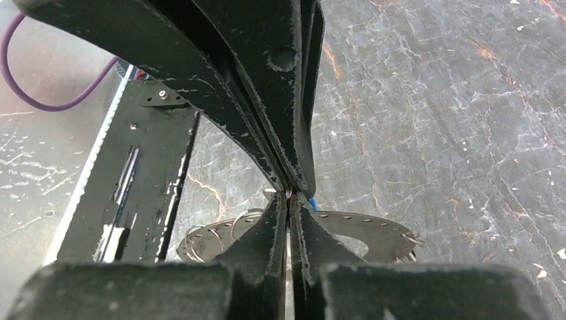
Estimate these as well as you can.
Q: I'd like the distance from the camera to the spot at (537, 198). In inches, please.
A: Approx. 12.0 in.
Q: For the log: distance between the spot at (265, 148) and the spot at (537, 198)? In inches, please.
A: Approx. 11.6 in.
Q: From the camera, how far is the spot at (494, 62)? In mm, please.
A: Approx. 386 mm.
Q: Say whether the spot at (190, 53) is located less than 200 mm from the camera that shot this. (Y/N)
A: Y.
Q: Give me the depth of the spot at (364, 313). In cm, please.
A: Approx. 3.1 cm.
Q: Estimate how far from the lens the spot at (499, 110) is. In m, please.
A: Approx. 0.355 m.
